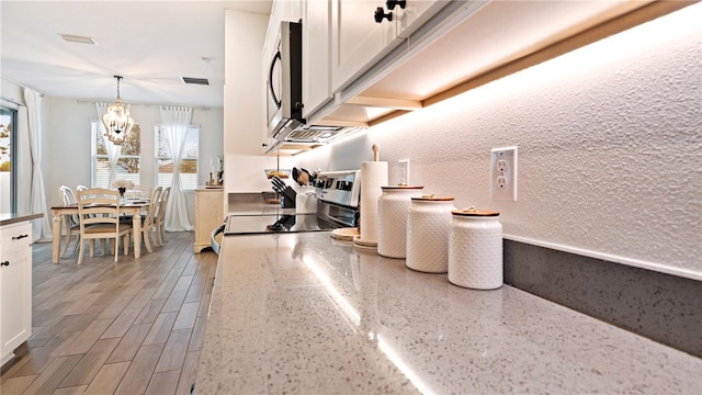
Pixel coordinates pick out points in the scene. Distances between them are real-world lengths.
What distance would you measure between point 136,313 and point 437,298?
2.68m

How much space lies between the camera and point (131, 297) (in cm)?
284

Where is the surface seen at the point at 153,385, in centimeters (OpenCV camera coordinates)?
(-95, 90, 162)

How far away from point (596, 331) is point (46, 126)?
318 inches

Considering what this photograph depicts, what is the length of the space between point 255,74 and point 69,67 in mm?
3153

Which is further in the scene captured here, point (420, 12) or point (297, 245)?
point (297, 245)

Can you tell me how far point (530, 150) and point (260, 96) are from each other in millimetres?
2954

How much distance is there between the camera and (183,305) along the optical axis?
2.71 meters

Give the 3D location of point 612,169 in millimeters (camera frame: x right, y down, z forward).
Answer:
(418, -45, 539)

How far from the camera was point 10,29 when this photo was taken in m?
3.44

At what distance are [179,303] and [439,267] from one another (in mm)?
2642

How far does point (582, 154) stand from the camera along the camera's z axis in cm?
58

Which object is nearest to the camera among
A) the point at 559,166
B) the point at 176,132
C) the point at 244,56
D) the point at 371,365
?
the point at 371,365

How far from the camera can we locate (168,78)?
500 cm

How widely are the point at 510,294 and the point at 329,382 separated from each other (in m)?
0.44

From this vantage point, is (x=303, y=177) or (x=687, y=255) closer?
(x=687, y=255)

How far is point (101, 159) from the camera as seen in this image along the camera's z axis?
6.33 m

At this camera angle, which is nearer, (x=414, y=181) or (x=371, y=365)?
(x=371, y=365)

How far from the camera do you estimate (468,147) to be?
0.85 meters

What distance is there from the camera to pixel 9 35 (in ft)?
11.7

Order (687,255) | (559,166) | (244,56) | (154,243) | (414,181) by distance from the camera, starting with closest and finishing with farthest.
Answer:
(687,255) → (559,166) → (414,181) → (244,56) → (154,243)

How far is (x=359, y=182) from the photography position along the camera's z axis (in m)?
1.38

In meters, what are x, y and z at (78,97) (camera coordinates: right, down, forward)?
(-4.88, -1.80, 6.05)
